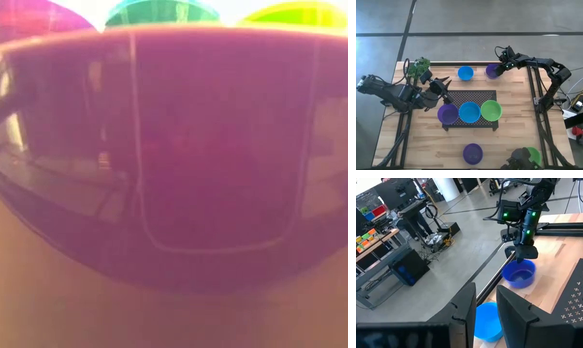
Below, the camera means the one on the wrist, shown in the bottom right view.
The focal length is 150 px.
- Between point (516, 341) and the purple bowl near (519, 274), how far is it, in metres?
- 0.545 m
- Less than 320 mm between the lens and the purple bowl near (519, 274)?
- no
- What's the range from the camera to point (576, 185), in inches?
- 107.1 in
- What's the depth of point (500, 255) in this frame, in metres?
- 2.192 m
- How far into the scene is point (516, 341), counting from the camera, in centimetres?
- 7.0 cm
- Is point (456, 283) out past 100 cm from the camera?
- yes
